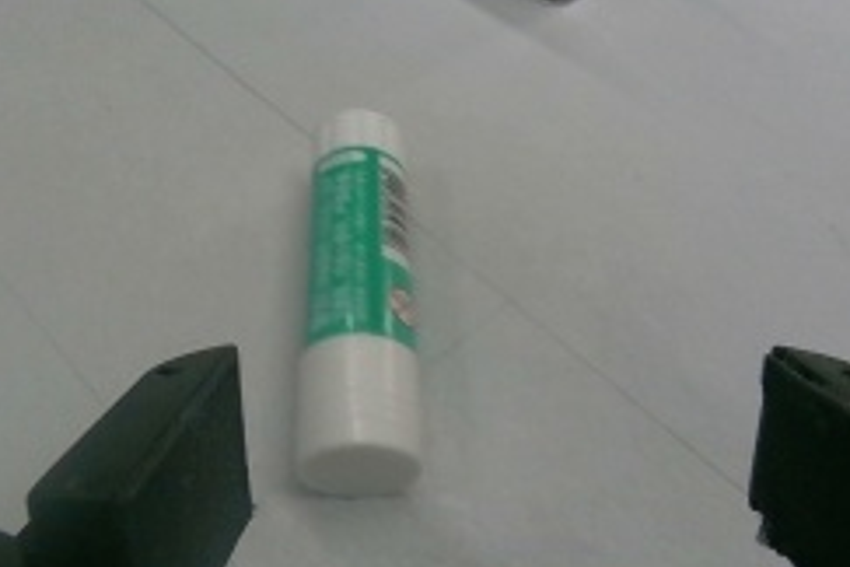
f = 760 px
Between the small bottle and the green label, the object deeper in the scene is the green label.
A gripper closing on the small bottle needs an opening of about 22mm.
To grasp the green label, the gripper must open about 22mm.
